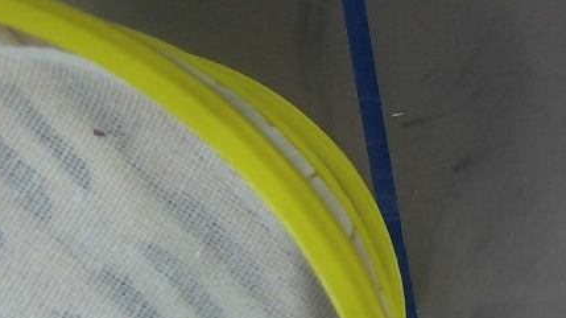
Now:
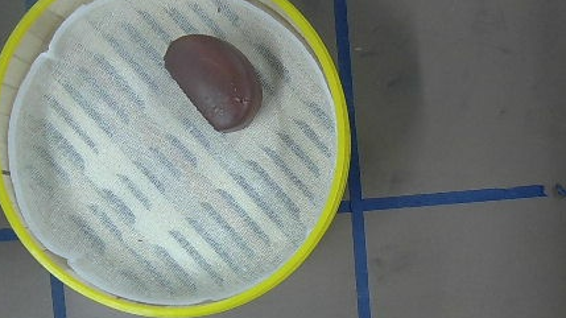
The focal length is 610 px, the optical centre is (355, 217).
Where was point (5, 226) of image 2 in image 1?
out of view
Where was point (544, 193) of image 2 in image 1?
out of view
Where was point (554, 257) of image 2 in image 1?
out of view
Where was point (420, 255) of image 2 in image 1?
out of view
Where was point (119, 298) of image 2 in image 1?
out of view
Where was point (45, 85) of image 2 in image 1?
out of view
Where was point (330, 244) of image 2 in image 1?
out of view
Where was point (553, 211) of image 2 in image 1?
out of view
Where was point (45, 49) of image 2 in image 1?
out of view
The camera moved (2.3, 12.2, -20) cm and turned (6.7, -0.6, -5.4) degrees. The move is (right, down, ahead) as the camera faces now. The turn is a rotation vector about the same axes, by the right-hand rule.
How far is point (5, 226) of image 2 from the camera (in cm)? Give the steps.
Match in image 1: out of view, so can't triangulate
Depth ≈ 48.5 cm
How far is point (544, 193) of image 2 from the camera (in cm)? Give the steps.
Match in image 1: out of view, so can't triangulate
Depth ≈ 49.6 cm
